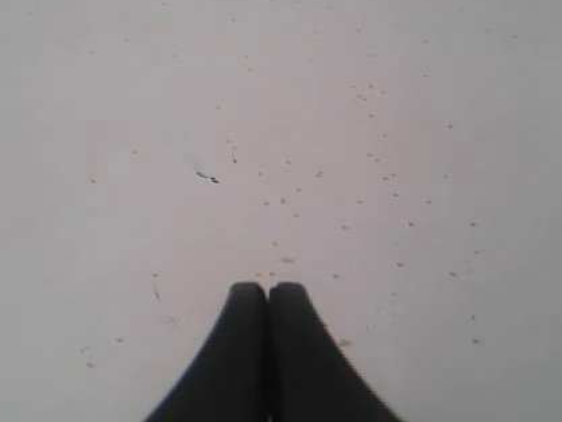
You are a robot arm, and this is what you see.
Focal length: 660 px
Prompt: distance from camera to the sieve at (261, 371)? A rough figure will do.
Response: This photo doesn't show any sieve.

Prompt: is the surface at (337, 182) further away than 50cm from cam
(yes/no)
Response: No

